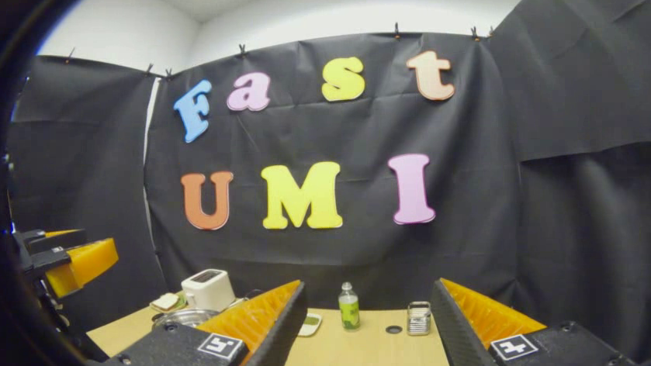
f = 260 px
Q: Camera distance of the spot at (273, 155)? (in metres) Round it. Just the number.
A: 1.10
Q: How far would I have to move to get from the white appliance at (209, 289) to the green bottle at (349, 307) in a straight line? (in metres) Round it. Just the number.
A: 0.53
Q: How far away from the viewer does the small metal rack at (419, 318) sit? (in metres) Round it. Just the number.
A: 0.62
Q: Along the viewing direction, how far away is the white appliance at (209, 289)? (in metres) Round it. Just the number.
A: 0.79
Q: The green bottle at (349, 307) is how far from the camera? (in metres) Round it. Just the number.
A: 0.68
